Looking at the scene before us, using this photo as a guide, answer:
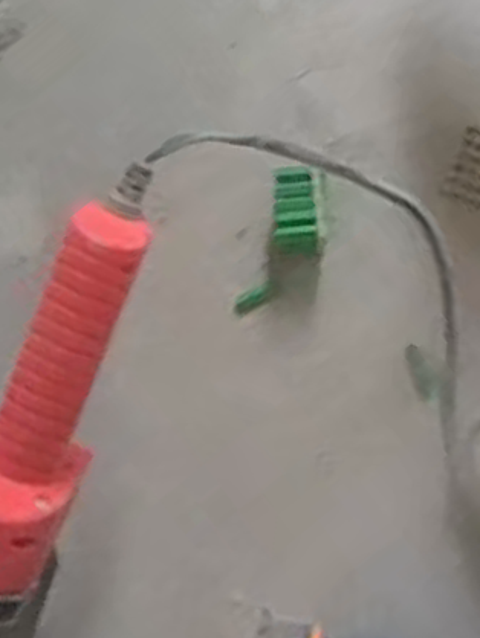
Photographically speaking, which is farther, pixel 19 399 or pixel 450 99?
pixel 450 99

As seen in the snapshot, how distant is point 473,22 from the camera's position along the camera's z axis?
0.608 meters

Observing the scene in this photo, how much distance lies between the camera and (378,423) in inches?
22.85

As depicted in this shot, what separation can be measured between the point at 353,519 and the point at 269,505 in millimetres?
45

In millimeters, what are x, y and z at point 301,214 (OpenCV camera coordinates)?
(33, -56, 560)

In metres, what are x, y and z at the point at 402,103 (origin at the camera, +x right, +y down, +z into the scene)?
(0.093, -0.124, 0.601)

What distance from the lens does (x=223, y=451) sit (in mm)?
569

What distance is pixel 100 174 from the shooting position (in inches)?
23.32

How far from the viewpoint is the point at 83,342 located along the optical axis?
43.0 cm

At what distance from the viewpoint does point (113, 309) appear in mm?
428

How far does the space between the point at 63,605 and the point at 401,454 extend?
0.194 m

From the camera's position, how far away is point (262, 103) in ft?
1.955

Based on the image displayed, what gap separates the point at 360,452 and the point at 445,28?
248 millimetres

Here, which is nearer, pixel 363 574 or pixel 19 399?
pixel 19 399

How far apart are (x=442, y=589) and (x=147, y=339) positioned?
0.658 feet

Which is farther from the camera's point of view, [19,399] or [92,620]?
[92,620]

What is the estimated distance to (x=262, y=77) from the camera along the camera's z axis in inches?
23.55

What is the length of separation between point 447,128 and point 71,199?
0.217m

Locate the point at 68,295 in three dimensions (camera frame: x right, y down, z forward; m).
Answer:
(-0.069, -0.010, 0.424)

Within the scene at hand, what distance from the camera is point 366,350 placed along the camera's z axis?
23.03 inches

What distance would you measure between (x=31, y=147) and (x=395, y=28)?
220mm
